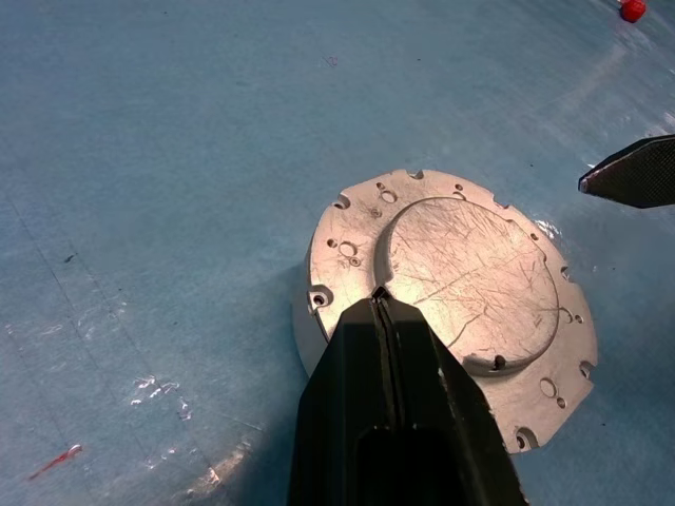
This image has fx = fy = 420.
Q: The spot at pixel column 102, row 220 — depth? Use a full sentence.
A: Seen from the camera, the spot at pixel column 102, row 220 lies at a depth of 153 millimeters.
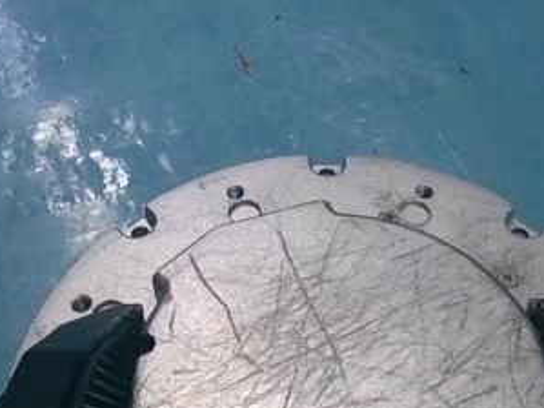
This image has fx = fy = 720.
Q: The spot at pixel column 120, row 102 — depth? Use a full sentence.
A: Seen from the camera, the spot at pixel column 120, row 102 lies at a depth of 188 millimeters.
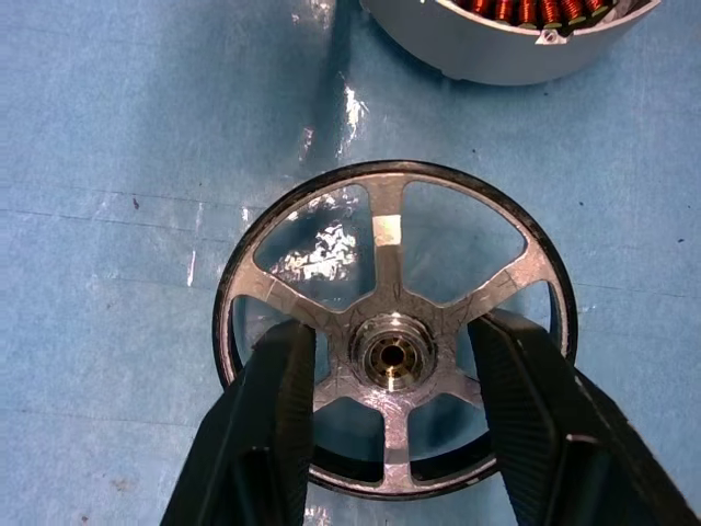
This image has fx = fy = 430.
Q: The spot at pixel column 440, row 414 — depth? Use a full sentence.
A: Seen from the camera, the spot at pixel column 440, row 414 lies at a depth of 118 millimeters.
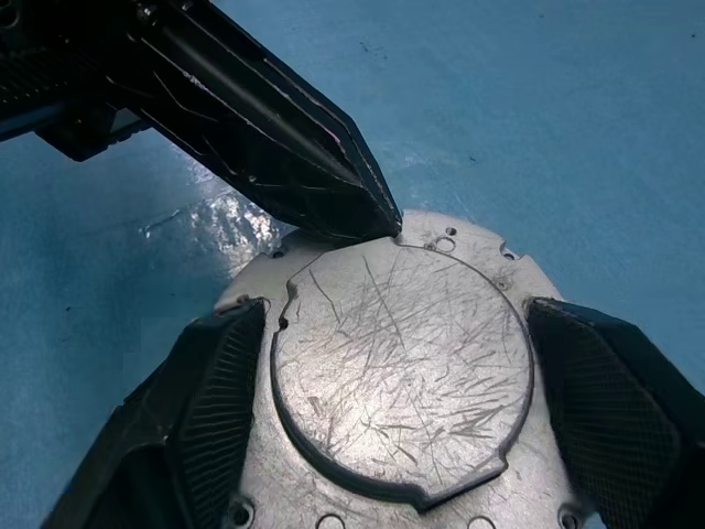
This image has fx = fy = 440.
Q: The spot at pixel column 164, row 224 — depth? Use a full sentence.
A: Seen from the camera, the spot at pixel column 164, row 224 lies at a depth of 171 millimeters.
